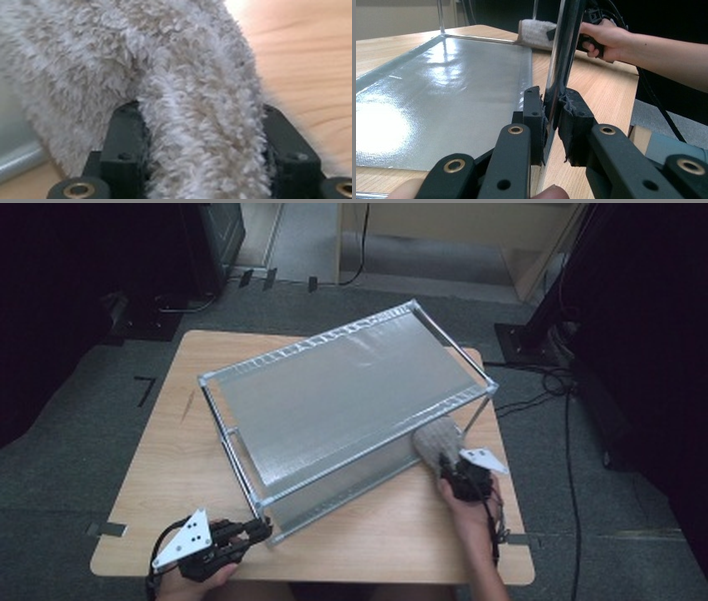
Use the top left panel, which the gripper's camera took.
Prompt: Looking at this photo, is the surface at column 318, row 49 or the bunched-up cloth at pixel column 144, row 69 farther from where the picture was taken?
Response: the surface at column 318, row 49

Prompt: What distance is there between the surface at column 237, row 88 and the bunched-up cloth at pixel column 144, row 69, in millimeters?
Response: 23 mm

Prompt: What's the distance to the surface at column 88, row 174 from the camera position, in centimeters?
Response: 7.8 cm

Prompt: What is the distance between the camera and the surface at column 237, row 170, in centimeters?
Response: 7.6 cm

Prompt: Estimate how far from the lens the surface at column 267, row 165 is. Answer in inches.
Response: 3.1 in

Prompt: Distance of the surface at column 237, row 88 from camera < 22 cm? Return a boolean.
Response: true

